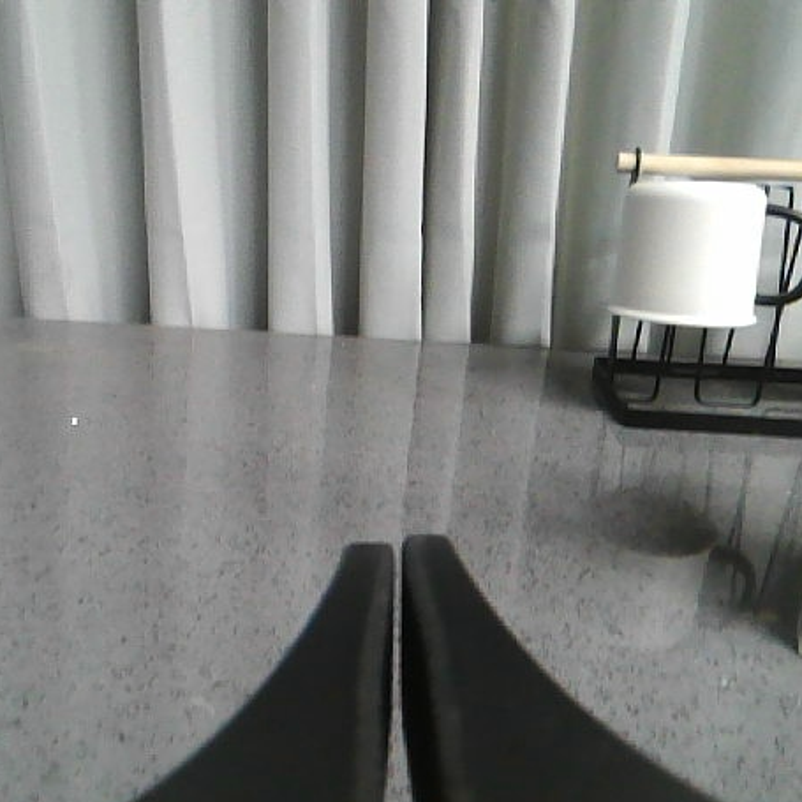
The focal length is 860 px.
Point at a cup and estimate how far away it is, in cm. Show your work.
Location: (688, 263)
Edge pixels: (709, 326), (721, 182)
Span in pixels = sqrt((721 - 709)^2 + (326 - 182)^2) = 144 px
Real span: about 8.8 cm
Distance = focal length * real span / span in pixels = 860 * 8.8 / 144 = 52.6 cm
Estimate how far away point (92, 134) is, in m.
0.768
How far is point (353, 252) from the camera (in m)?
0.796
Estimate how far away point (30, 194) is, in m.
0.756
